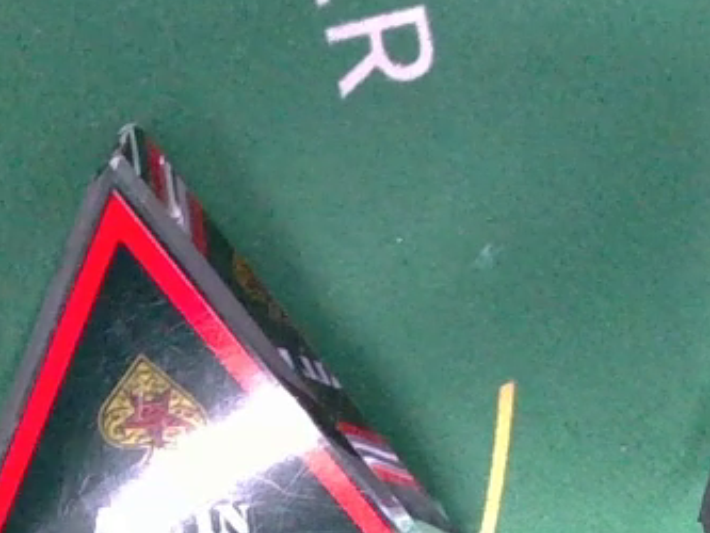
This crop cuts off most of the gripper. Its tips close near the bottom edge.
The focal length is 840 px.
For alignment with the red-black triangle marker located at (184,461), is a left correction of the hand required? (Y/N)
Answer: Y
